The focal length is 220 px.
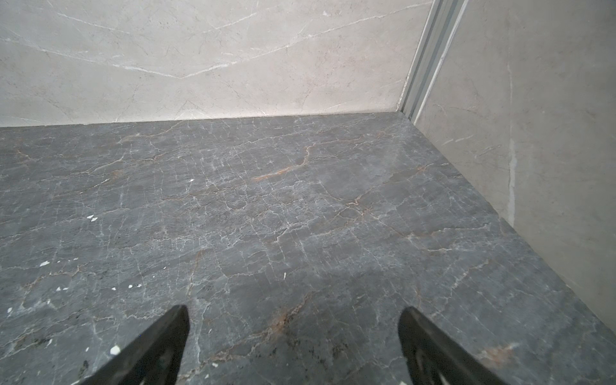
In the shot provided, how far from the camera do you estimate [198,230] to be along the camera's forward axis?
0.232m

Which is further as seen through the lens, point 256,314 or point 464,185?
point 464,185

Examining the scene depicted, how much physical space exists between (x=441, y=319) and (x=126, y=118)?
54.1cm

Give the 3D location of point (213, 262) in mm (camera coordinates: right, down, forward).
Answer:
(-78, 63, 208)

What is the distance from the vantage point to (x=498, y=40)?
0.296m

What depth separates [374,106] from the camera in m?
0.459

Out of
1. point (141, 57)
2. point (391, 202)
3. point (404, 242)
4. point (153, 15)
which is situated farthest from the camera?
point (141, 57)

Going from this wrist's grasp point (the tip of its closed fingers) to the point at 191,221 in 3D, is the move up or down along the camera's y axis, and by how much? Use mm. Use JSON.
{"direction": "up", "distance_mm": 21}

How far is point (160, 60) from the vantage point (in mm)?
361

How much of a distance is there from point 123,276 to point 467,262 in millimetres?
329

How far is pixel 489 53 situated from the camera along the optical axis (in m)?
0.308

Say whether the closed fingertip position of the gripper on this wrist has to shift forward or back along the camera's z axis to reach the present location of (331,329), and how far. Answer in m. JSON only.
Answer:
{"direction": "forward", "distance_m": 0.077}

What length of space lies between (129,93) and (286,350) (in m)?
0.460

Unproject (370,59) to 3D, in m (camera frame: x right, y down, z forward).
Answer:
(0.141, -0.233, 0.401)

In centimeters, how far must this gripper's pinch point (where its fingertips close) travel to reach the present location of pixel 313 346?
9.2

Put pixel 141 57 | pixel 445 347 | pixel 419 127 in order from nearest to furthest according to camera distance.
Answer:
pixel 445 347 < pixel 141 57 < pixel 419 127

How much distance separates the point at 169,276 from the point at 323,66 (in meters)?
0.391

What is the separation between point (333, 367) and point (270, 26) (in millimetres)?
426

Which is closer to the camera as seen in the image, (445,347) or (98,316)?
(445,347)

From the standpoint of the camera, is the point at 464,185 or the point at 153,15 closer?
the point at 464,185

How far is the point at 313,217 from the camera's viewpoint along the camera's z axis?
24.7 cm

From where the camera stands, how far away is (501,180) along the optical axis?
0.993 ft

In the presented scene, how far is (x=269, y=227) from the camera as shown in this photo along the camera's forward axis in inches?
9.32

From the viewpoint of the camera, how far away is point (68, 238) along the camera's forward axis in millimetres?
223

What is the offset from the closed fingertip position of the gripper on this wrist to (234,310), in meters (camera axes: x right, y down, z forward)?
(-0.049, 0.041, 0.085)

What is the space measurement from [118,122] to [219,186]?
0.939ft

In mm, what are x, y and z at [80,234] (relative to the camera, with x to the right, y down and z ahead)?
(-225, 41, 227)
